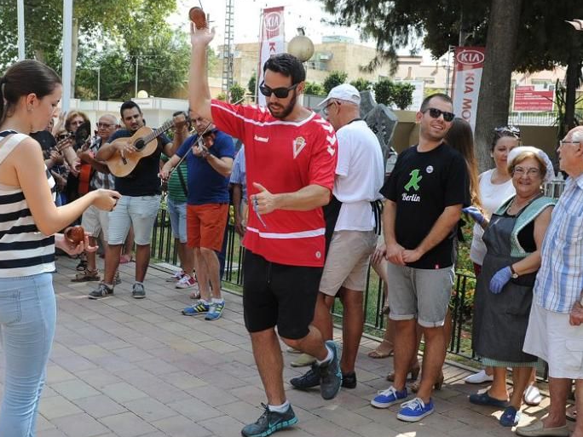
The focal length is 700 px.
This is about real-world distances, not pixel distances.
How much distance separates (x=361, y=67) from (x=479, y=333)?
413 inches

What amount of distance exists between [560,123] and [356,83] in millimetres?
18413

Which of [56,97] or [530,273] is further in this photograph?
[530,273]

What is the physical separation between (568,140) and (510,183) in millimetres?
1138

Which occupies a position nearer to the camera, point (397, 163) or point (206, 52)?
point (206, 52)

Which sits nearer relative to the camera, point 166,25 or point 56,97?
point 56,97

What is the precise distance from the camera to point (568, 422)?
460cm

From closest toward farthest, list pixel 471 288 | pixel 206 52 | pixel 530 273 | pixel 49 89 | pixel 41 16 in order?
pixel 49 89 → pixel 206 52 → pixel 530 273 → pixel 471 288 → pixel 41 16

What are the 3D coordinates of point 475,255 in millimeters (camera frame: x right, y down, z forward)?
(1380, 277, 5272)

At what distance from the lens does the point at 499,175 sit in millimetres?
5301

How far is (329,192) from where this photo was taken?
12.7ft

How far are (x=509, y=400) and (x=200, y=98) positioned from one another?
116 inches

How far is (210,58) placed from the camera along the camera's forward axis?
57.9 metres

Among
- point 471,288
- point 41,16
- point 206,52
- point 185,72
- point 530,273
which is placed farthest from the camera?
point 185,72

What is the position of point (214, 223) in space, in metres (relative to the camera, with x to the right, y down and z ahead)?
(-0.75, 0.05, 6.71)

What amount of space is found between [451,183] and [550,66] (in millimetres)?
14106

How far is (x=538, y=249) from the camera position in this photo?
4356 millimetres

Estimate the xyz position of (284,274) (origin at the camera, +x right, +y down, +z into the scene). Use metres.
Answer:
(-0.04, 0.32, 3.99)

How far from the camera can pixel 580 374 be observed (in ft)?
13.3

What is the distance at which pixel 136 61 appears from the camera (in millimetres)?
61273

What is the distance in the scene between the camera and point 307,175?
3941 mm

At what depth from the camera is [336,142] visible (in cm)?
410

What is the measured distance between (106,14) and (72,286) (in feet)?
99.5
